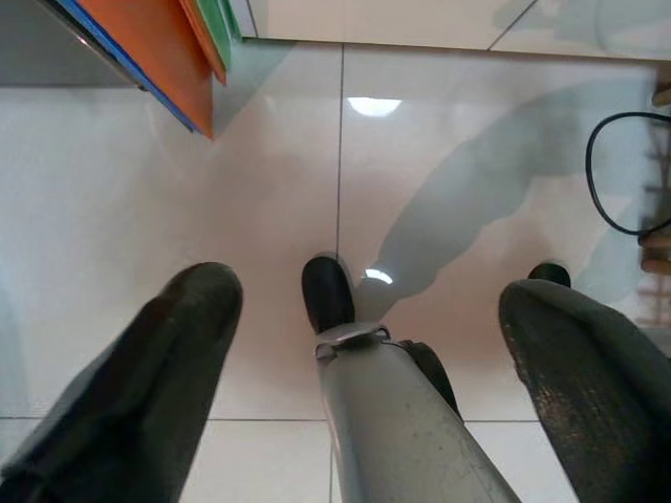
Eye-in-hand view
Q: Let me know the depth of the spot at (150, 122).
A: It's 62.0 cm away.
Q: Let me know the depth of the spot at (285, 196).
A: Maybe 64.1 cm.
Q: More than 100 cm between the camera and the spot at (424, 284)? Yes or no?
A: no
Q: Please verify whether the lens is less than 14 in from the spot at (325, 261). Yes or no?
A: no
